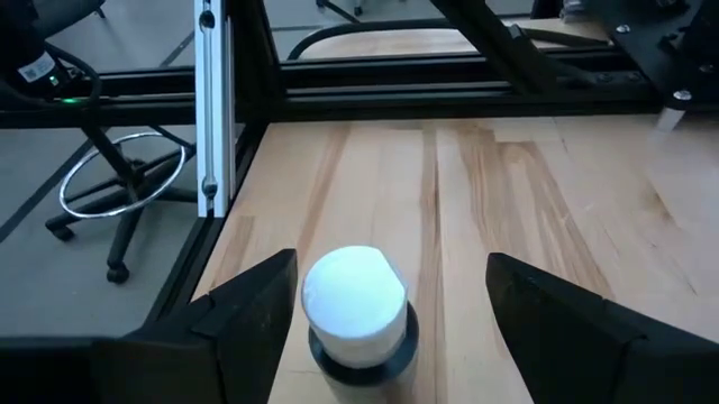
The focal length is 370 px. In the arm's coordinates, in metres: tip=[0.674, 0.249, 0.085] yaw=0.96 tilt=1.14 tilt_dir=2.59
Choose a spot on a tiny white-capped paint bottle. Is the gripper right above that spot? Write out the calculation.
Tiny white-capped paint bottle: at (354, 305)
Going straight down, the gripper lands at: (405, 375)
Gap right in the image ≈ -0.010 m
Gap up in the image ≈ -0.018 m (measured in the arm's xy plane; from this camera angle, the point appears above the landing spot)
Image right, in the arm's axes = (cos(yaw), sin(yaw)) = (cos(0.96), sin(0.96)) = (0.574, 0.819)
Image up, in the arm's axes = (-sin(yaw), cos(yaw)) = (-0.819, 0.574)
Move = gap right · image right + gap up · image up = -0.010 · (0.574, 0.819) + (-0.018) · (-0.819, 0.574) = (0.009, -0.019) m
New position = tip + move = (0.674, 0.249) + (0.009, -0.019) = (0.683, 0.230) m
Length of the move = √(0.009² + (-0.019)²) = 0.021 m
Lined up (within 0.02 m)? 0.021 ≥ 0.02, so no
